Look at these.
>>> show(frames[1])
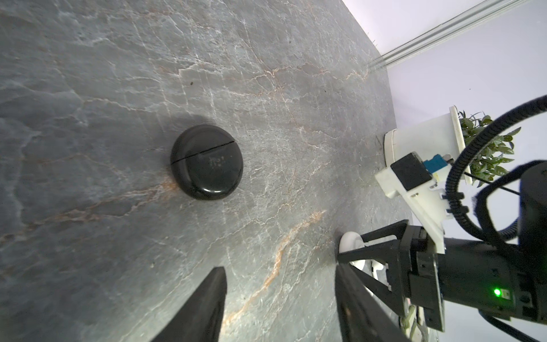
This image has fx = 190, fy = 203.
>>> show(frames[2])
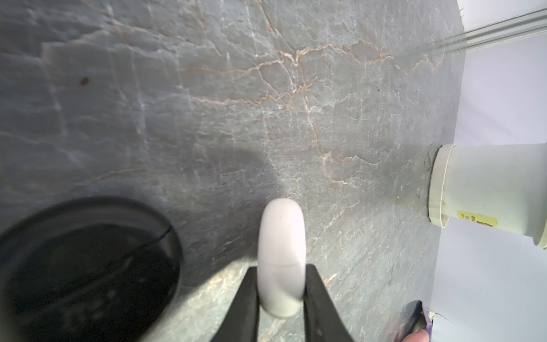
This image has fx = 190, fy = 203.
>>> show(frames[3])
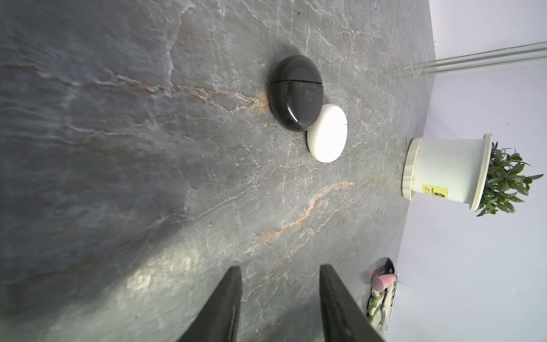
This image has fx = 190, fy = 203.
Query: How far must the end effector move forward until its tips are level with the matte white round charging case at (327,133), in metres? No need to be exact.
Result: 0.10 meters
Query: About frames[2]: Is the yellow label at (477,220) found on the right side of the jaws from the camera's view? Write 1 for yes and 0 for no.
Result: 1
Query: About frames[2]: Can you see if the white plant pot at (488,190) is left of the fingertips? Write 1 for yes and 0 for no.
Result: 0
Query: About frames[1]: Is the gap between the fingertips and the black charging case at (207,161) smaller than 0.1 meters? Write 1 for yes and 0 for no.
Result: 1
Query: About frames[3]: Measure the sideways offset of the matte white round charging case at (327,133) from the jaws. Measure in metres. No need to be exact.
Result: Right by 0.05 meters
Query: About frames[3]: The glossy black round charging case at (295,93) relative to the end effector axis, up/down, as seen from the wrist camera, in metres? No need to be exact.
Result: Up by 0.07 meters
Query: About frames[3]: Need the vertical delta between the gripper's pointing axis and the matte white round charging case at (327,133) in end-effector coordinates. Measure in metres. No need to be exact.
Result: Up by 0.04 meters
